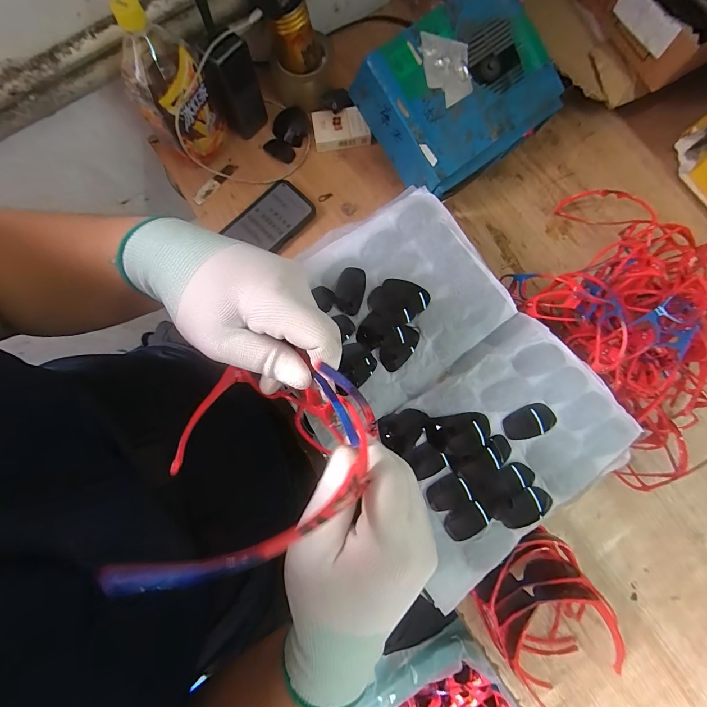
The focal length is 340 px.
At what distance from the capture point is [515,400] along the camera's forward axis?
0.374m

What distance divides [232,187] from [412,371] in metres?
0.423

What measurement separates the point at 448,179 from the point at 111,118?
0.514 m

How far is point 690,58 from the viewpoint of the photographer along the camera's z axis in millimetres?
461

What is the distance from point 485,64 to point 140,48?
45.6 cm

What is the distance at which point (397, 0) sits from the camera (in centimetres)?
61.2

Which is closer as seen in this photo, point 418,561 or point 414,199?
point 418,561

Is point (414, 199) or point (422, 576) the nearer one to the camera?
point (422, 576)

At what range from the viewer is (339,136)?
1.802ft

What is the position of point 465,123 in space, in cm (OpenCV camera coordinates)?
(15.0, -30.8, 45.5)

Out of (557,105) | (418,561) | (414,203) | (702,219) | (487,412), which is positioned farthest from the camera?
(702,219)

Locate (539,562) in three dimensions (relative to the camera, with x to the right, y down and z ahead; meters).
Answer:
(0.232, 0.260, 0.429)

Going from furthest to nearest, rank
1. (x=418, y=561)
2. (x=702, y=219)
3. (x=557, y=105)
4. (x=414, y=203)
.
(x=702, y=219) > (x=557, y=105) > (x=414, y=203) > (x=418, y=561)

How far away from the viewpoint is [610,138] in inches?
22.25

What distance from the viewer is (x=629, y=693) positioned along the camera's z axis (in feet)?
1.436

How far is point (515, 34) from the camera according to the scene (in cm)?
46.4

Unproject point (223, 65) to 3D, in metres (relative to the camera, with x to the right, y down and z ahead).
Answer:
(-0.174, -0.386, 0.453)

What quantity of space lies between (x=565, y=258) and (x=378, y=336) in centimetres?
34.7

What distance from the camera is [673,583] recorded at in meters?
0.459

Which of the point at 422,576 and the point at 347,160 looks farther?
the point at 347,160

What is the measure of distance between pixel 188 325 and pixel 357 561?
16.0 centimetres

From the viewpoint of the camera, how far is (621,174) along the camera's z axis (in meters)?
0.554

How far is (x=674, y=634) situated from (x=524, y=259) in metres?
0.536
